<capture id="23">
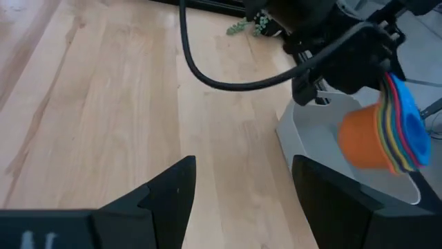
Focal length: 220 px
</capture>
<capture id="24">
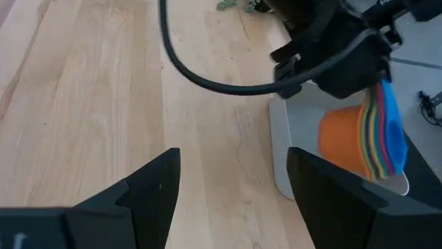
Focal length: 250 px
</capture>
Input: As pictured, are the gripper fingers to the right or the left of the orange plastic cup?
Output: Left.
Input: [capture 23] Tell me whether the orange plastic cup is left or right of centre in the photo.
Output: Right.
